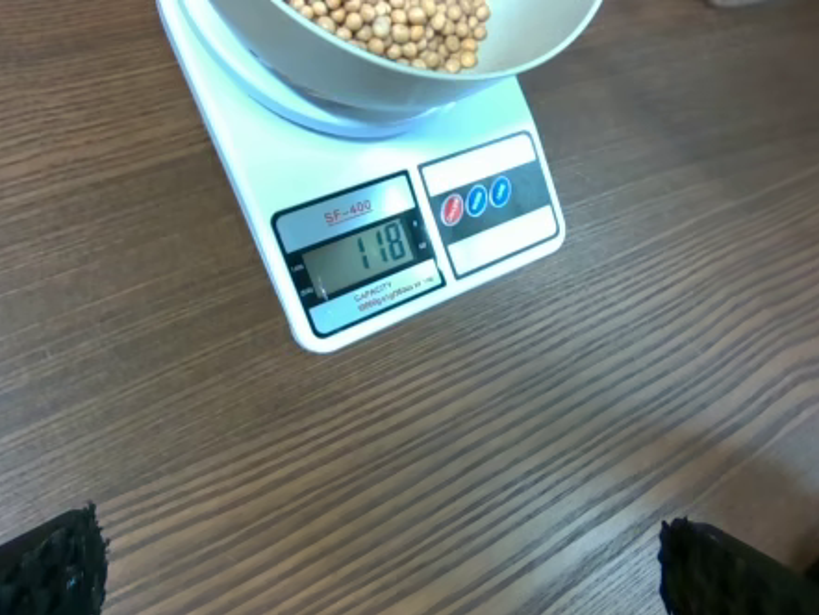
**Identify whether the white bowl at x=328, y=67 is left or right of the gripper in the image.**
Left, that's it.

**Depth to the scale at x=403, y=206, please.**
It's about 26.8 cm away.

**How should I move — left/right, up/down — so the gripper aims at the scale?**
0.3 cm to the right and 0.6 cm up, roughly.

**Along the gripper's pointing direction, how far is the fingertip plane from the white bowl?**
About 13.8 cm along the axis.

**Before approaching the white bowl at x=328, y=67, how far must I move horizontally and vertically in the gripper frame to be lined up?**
To line the gripper up with the white bowl at x=328, y=67 in its own frame, it should move 2.1 cm to the left and 6.5 cm up.

